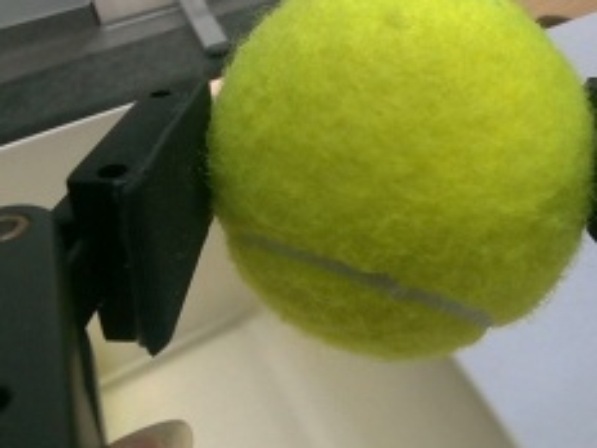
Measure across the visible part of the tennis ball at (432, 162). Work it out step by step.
Actual size ≈ 6.8 cm
Edges: (209, 162), (593, 162)
Apparent size = 593 - 209 = 384 px
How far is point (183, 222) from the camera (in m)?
0.09
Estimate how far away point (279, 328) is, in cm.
29.9
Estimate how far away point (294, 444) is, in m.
0.26
